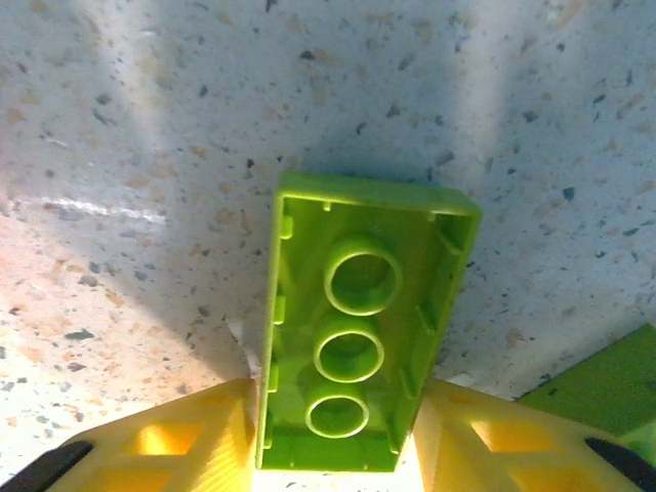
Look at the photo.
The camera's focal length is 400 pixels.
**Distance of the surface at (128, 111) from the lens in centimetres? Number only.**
6.4

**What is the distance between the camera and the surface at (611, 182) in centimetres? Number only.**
7.5

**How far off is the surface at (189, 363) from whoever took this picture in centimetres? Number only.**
8.9

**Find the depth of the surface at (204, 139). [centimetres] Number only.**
6.7

